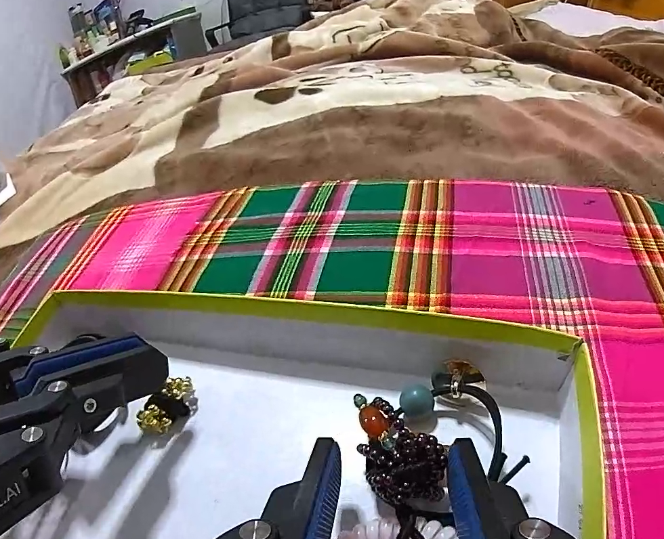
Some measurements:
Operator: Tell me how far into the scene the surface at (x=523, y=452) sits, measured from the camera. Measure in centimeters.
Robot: 12.8
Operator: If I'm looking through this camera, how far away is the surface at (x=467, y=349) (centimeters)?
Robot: 14.4
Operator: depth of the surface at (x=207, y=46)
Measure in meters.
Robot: 2.102
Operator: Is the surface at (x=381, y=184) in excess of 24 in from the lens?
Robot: No
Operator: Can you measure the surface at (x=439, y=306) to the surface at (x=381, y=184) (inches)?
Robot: 4.9
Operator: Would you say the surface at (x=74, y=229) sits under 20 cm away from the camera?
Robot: No
